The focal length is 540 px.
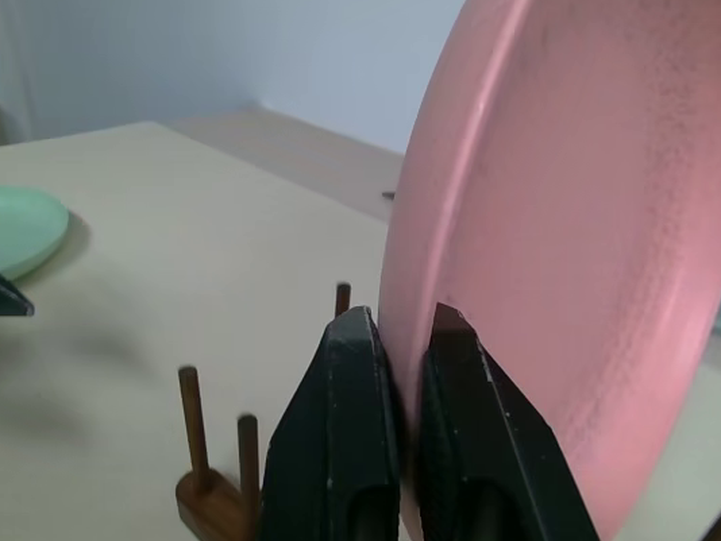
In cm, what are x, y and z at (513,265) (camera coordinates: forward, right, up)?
(13.5, 3.8, 0.1)

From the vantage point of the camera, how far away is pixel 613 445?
186 mm

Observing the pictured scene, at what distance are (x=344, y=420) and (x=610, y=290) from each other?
0.492 feet

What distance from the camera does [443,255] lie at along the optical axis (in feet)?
0.227

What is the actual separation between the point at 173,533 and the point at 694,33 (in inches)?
11.25

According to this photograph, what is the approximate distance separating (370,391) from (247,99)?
87.8cm

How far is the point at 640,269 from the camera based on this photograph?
0.190 m

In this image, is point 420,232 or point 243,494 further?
point 243,494

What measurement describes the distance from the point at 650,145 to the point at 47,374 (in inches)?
13.74

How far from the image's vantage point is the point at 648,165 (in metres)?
0.178

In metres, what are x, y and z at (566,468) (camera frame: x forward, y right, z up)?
(0.064, 0.024, -0.024)

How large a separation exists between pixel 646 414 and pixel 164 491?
228 millimetres

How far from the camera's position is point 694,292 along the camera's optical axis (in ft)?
0.640

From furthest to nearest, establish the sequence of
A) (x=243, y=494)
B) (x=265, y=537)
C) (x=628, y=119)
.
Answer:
1. (x=243, y=494)
2. (x=628, y=119)
3. (x=265, y=537)

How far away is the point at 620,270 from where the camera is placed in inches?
7.29

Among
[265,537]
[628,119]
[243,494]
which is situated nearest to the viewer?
[265,537]

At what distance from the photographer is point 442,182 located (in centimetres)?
6.8

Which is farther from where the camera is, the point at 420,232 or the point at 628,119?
the point at 628,119

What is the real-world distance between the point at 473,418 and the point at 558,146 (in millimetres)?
91

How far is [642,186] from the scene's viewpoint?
0.588 feet

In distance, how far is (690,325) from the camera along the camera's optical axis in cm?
19.6

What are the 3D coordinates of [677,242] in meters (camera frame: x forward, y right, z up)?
(0.192, 0.111, 0.010)

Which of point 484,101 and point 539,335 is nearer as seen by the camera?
point 484,101
